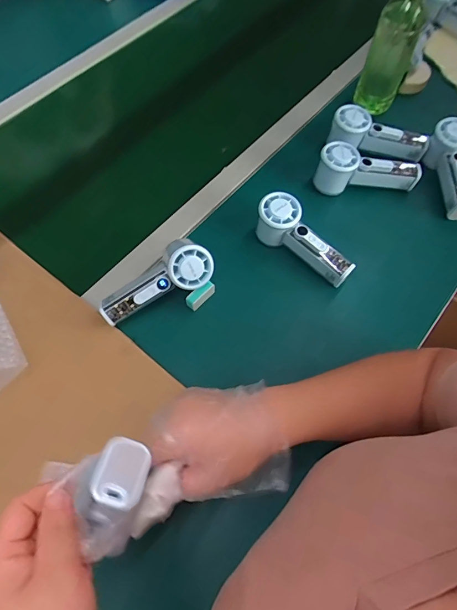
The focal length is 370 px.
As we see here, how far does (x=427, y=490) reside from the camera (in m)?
0.238

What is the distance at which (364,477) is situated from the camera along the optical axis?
27.0 centimetres

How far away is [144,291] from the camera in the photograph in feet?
1.525

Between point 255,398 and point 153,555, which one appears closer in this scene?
point 255,398

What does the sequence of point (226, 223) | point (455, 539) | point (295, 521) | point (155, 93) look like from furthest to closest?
point (155, 93), point (226, 223), point (295, 521), point (455, 539)

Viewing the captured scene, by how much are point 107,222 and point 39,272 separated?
109.0 centimetres

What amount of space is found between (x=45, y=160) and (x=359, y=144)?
1.095 meters

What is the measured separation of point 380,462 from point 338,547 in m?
0.065

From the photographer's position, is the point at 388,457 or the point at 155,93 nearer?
the point at 388,457

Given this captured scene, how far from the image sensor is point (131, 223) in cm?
157.2

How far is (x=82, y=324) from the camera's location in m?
0.474

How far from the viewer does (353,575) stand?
8.96 inches

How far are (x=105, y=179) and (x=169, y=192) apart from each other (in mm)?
242

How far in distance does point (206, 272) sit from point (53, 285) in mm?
215

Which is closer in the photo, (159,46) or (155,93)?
(159,46)

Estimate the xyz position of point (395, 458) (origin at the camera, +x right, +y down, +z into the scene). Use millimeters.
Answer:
(121, 111, 271)

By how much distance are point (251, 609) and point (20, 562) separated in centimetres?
15.0

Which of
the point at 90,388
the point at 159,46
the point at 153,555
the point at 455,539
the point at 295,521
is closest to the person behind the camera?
the point at 455,539

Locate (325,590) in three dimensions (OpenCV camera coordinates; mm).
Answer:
(59, 175, 230)

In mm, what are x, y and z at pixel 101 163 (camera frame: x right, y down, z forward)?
(-464, -518, 1366)

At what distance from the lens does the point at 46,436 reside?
44.7 centimetres

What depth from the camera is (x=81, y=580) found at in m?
0.236

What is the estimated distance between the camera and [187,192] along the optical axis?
150.0 centimetres
